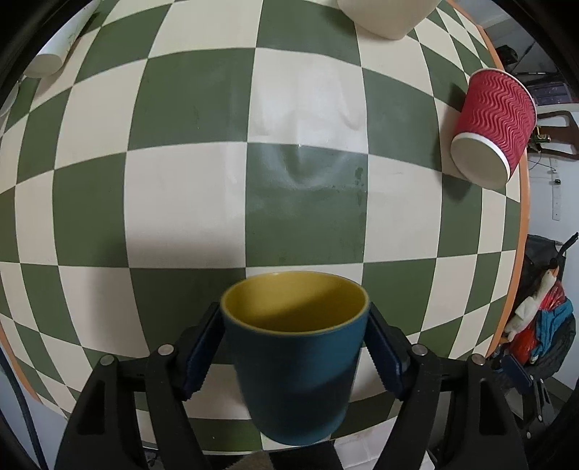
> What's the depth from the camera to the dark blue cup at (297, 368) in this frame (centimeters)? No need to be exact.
It's about 7 cm away.
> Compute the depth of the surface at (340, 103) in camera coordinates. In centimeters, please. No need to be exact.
About 12 cm.
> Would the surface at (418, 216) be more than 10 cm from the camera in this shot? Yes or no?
Yes
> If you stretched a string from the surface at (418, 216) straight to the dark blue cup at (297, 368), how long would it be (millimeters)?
It's about 141 mm.
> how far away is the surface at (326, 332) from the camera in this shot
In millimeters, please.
It's about 71 mm away.
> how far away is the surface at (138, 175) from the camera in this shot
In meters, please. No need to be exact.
About 0.11 m from the camera.
